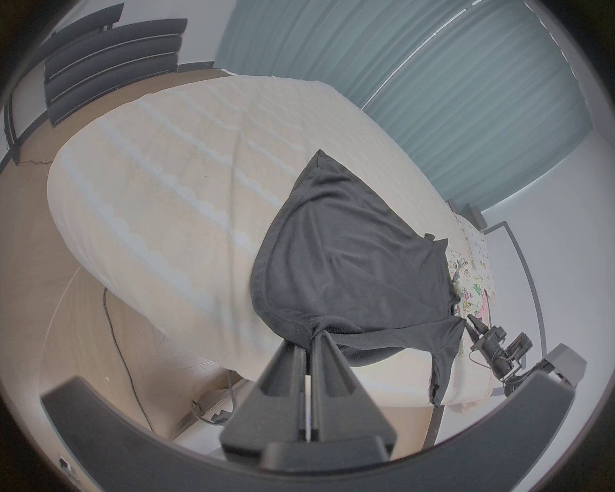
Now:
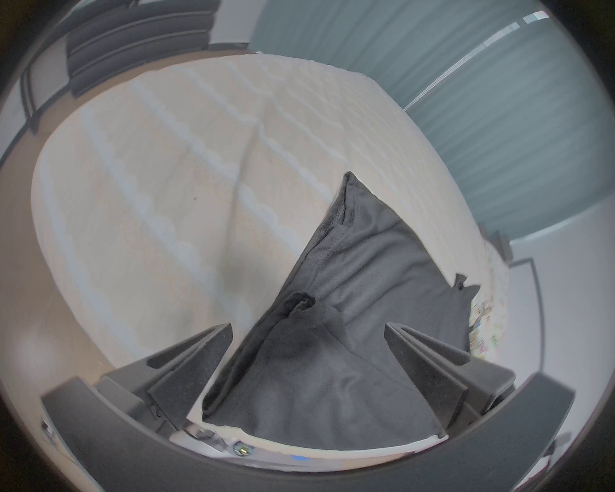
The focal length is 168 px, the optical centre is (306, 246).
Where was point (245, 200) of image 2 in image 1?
[239, 177]
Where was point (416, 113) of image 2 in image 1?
[374, 109]
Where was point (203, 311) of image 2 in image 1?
[218, 239]
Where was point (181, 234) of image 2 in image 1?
[200, 195]
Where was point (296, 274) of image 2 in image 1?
[278, 218]
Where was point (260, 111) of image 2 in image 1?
[239, 122]
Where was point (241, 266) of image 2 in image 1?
[241, 213]
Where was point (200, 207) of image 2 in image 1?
[211, 180]
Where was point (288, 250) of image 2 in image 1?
[271, 205]
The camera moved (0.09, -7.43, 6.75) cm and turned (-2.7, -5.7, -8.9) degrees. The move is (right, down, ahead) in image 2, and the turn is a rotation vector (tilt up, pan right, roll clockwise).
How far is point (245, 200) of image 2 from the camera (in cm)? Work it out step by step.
Same point in image 1: (239, 177)
Lens distortion: too large to triangulate
Depth by eye ≈ 14.4 cm
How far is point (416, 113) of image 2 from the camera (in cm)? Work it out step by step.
Same point in image 1: (374, 109)
Lens distortion: too large to triangulate
Depth by eye ≈ 93.9 cm
